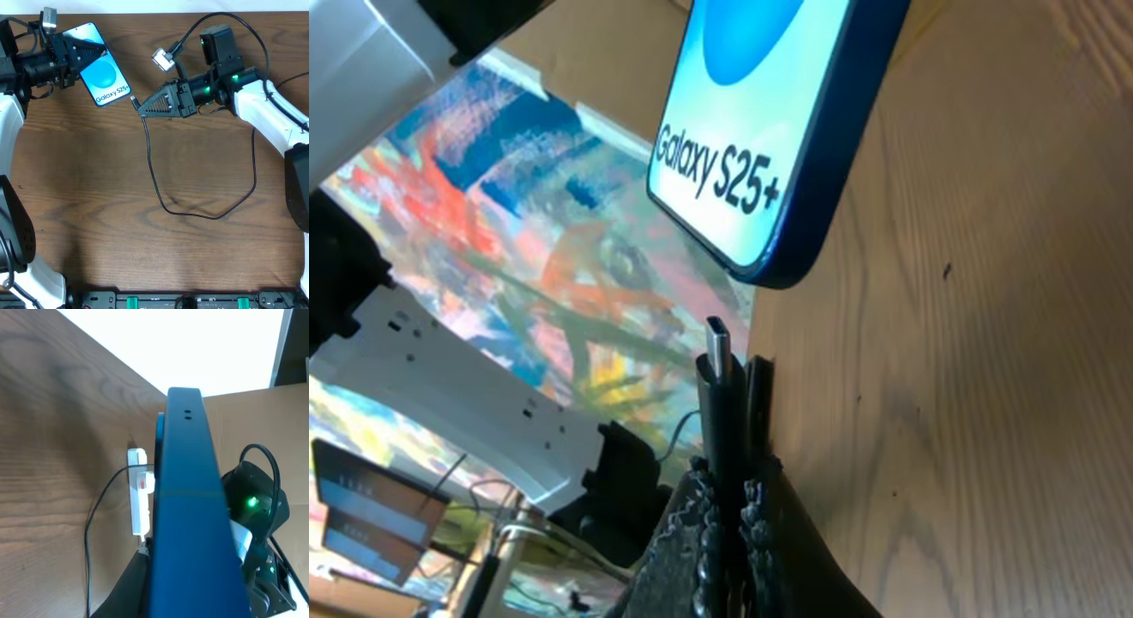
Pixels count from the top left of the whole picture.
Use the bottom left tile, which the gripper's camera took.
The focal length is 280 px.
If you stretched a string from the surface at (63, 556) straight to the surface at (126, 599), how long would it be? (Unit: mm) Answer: 403 millimeters
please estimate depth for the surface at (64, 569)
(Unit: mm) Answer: 430 millimeters
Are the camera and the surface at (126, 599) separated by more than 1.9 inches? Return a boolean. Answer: True
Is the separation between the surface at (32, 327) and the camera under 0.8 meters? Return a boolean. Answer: True
